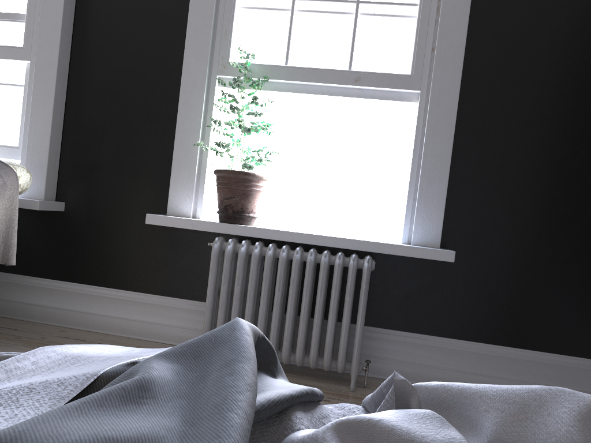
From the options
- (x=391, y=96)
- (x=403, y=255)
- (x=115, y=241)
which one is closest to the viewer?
(x=403, y=255)

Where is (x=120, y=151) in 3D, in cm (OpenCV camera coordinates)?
(-127, -58, 372)

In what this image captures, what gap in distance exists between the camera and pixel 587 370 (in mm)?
3231

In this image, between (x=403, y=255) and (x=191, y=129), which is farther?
(x=191, y=129)

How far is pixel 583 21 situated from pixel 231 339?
3419 mm

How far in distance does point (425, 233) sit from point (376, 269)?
1.36 ft

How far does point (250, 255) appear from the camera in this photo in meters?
3.38

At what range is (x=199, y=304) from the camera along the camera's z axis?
11.9 feet

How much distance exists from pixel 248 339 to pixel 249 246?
2439 mm

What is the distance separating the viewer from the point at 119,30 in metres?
3.71

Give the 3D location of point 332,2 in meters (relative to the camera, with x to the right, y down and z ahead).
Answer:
(0.24, -1.52, 3.39)

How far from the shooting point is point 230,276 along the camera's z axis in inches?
131

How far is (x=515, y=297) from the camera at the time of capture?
10.9 ft

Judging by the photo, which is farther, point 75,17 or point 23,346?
point 75,17

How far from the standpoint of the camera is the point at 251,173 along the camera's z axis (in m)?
3.25

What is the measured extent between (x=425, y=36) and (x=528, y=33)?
660mm

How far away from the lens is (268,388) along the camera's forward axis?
876 millimetres

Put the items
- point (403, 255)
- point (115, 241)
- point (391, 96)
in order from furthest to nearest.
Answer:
point (115, 241) → point (391, 96) → point (403, 255)

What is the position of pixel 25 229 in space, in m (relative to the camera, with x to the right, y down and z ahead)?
(-2.03, -0.01, 3.85)

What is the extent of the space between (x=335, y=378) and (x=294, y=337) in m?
0.37

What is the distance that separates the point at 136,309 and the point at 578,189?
309 centimetres

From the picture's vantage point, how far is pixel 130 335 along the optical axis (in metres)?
3.68
